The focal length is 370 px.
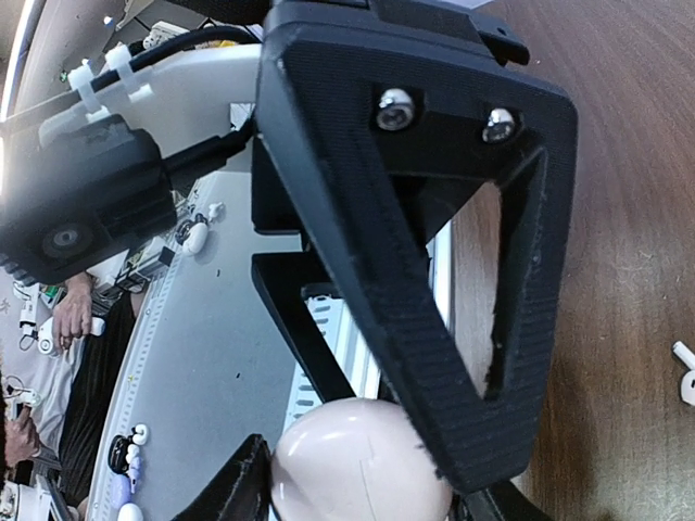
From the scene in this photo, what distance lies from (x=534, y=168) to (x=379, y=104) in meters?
0.032

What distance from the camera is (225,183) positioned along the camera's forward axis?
23.74 inches

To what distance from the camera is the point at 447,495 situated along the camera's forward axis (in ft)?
0.247

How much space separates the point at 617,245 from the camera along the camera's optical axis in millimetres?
175

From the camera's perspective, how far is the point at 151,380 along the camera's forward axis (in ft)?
1.419

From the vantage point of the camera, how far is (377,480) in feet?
0.242

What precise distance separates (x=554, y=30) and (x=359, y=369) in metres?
0.377

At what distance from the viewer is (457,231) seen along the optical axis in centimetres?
25.4

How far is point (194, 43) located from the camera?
0.080 meters

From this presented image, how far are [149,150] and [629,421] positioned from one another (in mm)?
214

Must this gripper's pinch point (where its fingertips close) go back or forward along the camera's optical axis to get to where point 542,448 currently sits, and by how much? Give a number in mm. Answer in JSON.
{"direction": "forward", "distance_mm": 59}

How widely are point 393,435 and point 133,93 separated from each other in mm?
106

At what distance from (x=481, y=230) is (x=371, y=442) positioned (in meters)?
0.194

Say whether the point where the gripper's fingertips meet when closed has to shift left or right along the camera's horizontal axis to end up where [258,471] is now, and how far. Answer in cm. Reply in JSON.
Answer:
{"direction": "left", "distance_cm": 2.5}

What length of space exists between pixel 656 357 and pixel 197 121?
21.7 cm

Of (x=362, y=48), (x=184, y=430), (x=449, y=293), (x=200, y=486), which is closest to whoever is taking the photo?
(x=362, y=48)

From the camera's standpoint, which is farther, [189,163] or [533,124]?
[189,163]

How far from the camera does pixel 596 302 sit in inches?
6.67

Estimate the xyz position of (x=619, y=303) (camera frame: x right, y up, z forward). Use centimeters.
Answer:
(14.2, -2.4, 16.0)

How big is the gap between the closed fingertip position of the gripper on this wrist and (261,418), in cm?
21.5

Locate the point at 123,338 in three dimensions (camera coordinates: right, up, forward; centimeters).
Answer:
(-52.6, -18.4, 72.1)

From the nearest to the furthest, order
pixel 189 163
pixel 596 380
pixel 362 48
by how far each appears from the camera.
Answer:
pixel 362 48
pixel 189 163
pixel 596 380

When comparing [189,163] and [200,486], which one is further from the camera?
[200,486]

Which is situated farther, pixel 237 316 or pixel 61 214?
pixel 237 316

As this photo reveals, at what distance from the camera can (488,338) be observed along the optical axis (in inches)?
7.91

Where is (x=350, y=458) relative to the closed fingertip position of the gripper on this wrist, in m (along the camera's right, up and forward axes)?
(-0.002, 0.008, -0.016)

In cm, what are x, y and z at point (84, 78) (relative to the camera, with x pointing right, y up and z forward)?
(-6.5, 4.3, 6.5)
